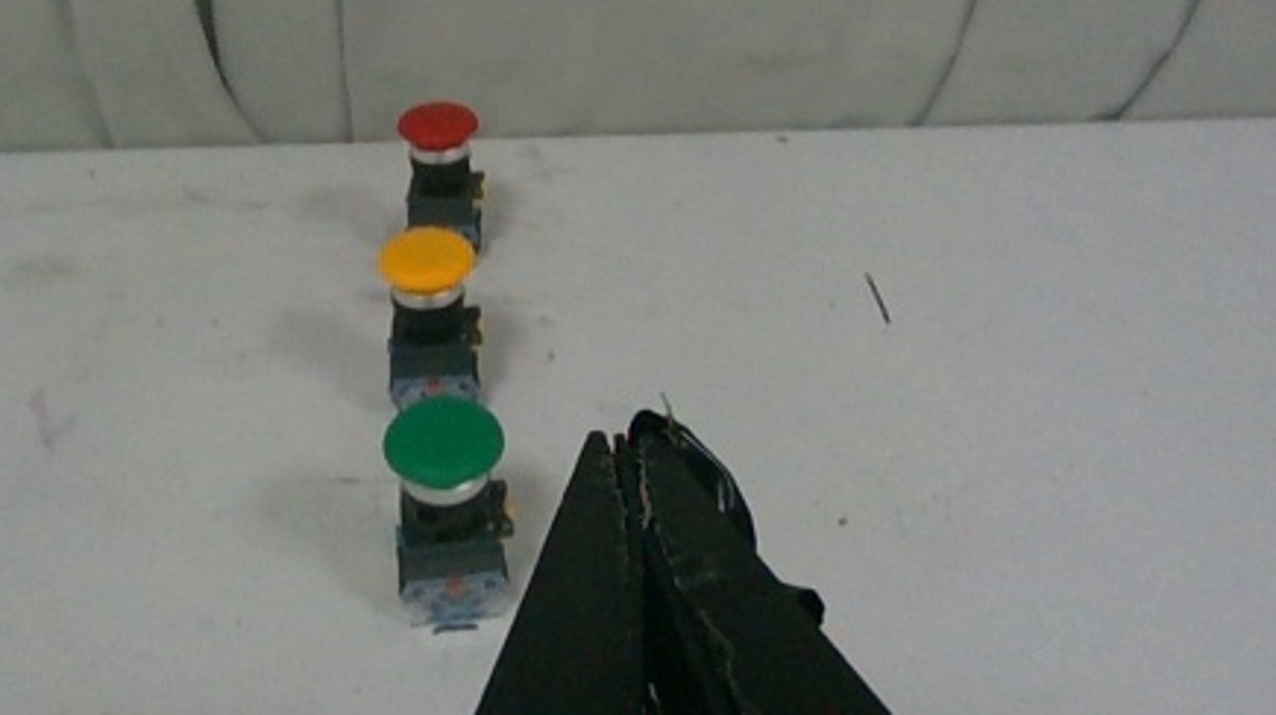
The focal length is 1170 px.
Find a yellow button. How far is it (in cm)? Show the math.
Pixel: (426, 259)
Opposite edges: (379, 260), (473, 260)
Size in the image = 473 - 379 = 94 px
Actual size: about 3.7 cm
Depth = focal length * actual size / size in the image = 1170 * 3.7 / 94 = 46.1 cm
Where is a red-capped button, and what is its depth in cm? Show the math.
Pixel: (432, 127)
Opposite edges: (397, 126), (476, 126)
Size in the image = 476 - 397 = 79 px
Actual size: about 3.7 cm
Depth = focal length * actual size / size in the image = 1170 * 3.7 / 79 = 54.8 cm
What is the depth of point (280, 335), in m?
0.543
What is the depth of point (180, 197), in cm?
64.7
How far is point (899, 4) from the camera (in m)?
0.629
